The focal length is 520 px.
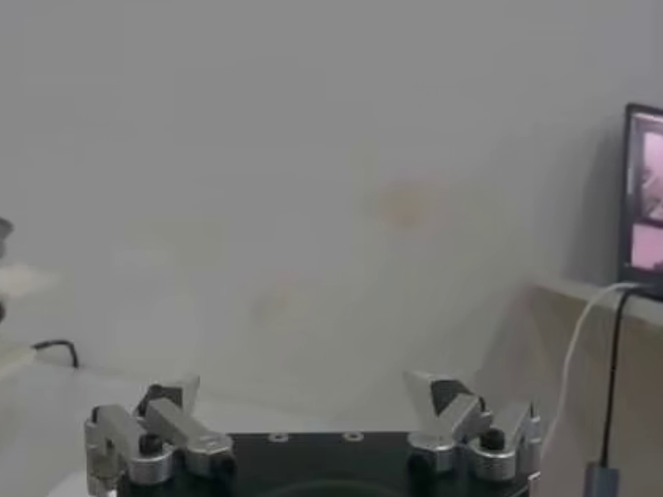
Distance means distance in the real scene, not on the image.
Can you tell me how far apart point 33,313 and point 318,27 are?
574 millimetres

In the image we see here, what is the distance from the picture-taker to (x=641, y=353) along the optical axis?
759 millimetres

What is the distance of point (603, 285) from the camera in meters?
0.794

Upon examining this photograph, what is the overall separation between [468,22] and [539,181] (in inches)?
9.65

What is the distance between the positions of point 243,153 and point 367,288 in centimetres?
26.2

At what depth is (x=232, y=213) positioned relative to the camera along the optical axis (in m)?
0.730

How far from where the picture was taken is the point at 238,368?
741 millimetres

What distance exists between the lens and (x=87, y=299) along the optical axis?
2.327ft

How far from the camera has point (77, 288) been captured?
70.7 cm

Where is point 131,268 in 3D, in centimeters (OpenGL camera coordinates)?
(-28.6, -2.8, -71.6)

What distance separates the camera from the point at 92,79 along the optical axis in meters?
0.692

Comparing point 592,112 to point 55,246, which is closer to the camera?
point 55,246

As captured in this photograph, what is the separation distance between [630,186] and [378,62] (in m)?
0.375

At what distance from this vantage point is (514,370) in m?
0.792

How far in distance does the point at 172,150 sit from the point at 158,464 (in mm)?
633

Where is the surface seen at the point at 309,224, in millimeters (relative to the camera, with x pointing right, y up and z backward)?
(-33, 34, -744)

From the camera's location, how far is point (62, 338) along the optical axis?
2.319ft

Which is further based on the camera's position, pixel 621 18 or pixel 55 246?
pixel 621 18

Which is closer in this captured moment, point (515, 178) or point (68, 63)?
point (68, 63)

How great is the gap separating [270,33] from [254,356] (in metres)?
0.454

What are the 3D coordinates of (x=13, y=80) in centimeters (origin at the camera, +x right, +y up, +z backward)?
(-43.8, 23.2, -67.7)
